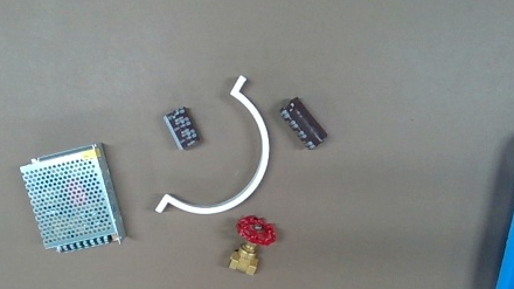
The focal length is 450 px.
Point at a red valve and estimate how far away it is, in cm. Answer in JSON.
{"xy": [252, 227], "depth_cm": 56.8}
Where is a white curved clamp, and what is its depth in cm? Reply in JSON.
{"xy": [240, 198], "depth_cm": 57.0}
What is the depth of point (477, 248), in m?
0.593
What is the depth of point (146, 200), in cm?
60.1
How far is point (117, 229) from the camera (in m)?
0.575
